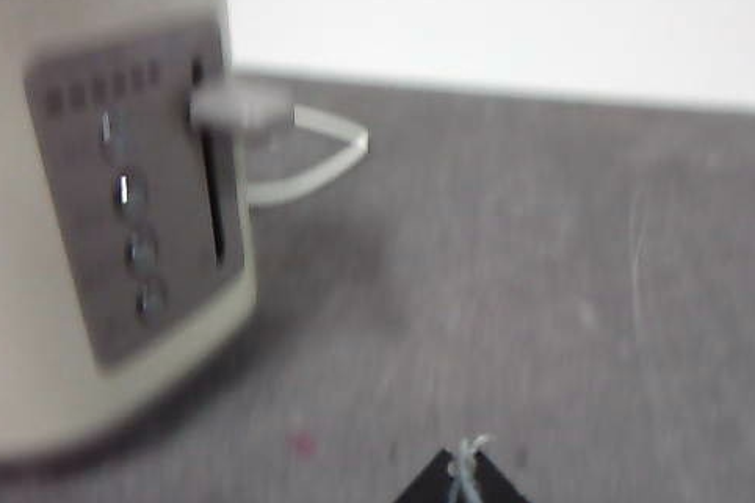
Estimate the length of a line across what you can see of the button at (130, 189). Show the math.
Physical size ≈ 1.5 cm
Edge pixels: (130, 171), (130, 217)
Size in the image = 217 − 171 = 46 px
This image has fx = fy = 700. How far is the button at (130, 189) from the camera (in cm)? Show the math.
Distance from the camera = focal length × physical size / size in the image = 700 × 1.5 / 46 = 22.8 cm
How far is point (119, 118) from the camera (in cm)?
21.6
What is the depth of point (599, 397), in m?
0.33
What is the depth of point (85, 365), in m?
0.23
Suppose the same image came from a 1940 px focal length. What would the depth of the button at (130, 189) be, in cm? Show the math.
Distance from the camera = focal length × physical size / size in the image = 1940 × 1.5 / 46 = 63.3 cm
